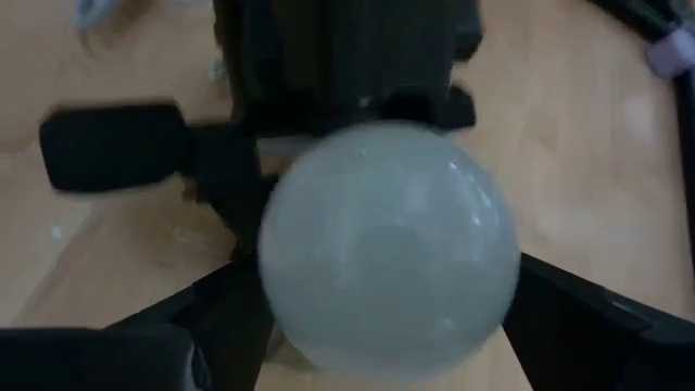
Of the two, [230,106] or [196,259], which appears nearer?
[196,259]

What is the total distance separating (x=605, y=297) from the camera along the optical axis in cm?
7.0

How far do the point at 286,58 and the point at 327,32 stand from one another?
26mm

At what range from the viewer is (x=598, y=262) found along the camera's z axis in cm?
30.3

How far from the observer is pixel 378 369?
3.17 inches

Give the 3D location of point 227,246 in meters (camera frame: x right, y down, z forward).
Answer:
(-0.071, 0.028, 0.204)

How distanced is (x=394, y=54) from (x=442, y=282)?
0.200 ft

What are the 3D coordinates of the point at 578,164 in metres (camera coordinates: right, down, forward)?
(0.217, -0.031, 0.333)

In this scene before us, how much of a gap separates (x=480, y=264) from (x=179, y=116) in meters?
0.10

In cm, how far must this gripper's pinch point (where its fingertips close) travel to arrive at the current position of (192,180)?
7.3

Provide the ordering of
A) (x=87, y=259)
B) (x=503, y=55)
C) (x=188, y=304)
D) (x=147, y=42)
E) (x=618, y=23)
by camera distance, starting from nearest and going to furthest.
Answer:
(x=188, y=304)
(x=87, y=259)
(x=147, y=42)
(x=503, y=55)
(x=618, y=23)

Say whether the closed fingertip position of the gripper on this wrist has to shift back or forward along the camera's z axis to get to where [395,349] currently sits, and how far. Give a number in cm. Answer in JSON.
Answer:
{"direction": "back", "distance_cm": 3.2}

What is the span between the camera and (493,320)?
8.1 centimetres

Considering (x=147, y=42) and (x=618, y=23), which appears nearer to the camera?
(x=147, y=42)

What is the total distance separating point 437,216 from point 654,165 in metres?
0.43

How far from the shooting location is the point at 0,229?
0.562ft

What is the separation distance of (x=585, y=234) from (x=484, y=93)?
152 millimetres

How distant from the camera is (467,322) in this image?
77 mm

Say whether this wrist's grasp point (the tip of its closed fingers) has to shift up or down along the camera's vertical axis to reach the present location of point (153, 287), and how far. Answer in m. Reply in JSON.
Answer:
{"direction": "down", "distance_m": 0.029}

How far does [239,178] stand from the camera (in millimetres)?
133

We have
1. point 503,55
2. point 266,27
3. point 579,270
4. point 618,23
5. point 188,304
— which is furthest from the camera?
point 618,23

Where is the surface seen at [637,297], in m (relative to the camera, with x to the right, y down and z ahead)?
(0.252, 0.087, 0.306)

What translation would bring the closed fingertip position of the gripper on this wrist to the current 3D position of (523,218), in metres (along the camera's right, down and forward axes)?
(0.132, -0.001, 0.179)

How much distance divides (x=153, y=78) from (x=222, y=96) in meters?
0.04

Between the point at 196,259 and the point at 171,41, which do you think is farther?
the point at 171,41

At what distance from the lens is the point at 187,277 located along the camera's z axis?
0.631ft

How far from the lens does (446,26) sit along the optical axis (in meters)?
0.10
